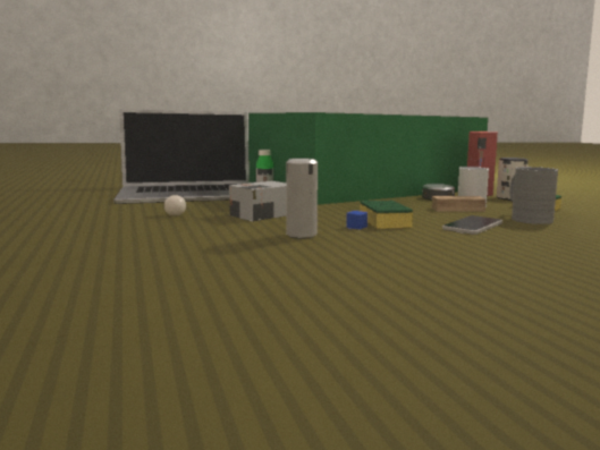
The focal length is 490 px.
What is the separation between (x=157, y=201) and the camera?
118.6 centimetres

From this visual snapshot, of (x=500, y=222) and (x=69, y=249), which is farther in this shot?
(x=500, y=222)

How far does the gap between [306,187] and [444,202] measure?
1.376 feet

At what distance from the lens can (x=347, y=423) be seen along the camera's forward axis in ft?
1.09

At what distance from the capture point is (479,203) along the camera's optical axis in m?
1.09

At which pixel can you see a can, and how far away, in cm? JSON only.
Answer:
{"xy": [437, 190], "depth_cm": 122.7}

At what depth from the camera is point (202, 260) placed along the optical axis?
713 mm

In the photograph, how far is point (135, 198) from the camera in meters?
1.17

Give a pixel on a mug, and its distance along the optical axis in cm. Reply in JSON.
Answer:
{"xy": [473, 181], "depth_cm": 112.3}

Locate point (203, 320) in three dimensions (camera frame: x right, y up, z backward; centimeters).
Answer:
(-9.6, -9.5, -50.4)

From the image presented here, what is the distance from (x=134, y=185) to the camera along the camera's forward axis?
1.39 metres

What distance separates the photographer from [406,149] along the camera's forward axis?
1.27 metres

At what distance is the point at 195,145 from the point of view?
1.41m

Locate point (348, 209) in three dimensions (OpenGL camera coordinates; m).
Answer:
(0.114, 0.037, -1.116)

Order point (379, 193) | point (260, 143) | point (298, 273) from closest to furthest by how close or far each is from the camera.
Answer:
1. point (298, 273)
2. point (379, 193)
3. point (260, 143)

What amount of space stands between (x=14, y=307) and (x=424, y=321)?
1.413ft

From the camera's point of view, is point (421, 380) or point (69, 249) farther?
point (69, 249)

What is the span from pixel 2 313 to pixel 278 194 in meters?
0.57

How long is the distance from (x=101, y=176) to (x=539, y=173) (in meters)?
1.39
